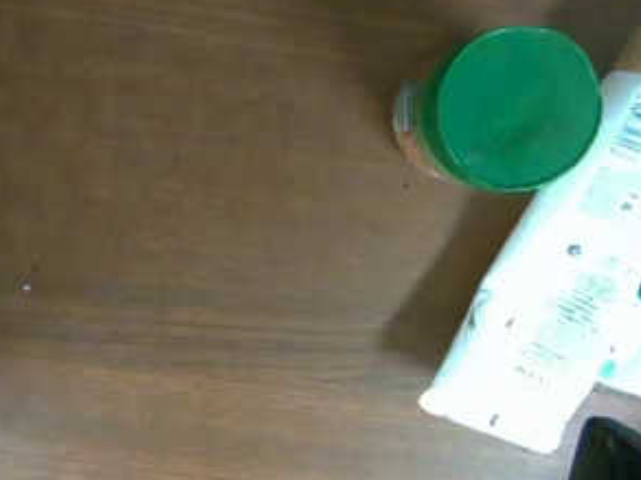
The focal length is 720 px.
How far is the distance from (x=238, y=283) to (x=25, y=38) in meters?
0.169

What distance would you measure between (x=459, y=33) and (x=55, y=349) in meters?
0.269

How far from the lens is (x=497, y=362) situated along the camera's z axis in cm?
36.3

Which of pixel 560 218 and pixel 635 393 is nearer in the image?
pixel 560 218

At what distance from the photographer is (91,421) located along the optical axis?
14.85 inches

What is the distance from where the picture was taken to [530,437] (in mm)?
371

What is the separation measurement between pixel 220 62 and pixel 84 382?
0.607 feet

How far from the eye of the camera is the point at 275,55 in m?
0.363

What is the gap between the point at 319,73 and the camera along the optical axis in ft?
1.205

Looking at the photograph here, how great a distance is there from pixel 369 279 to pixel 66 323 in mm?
163

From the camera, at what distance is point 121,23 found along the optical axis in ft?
1.154

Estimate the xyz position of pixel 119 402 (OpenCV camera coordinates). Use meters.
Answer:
(-0.109, 0.088, 0.377)

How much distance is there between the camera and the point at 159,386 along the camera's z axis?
0.379 m

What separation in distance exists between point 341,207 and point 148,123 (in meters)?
0.109

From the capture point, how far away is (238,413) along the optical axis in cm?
38.6

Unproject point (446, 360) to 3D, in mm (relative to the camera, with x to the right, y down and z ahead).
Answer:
(62, 60, 371)

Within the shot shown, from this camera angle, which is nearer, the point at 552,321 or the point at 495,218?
the point at 552,321

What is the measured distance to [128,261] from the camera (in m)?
0.368

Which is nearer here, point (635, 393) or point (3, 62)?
point (3, 62)

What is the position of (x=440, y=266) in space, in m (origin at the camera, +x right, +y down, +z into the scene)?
(0.061, 0.013, 0.387)

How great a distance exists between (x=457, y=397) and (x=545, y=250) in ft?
0.274
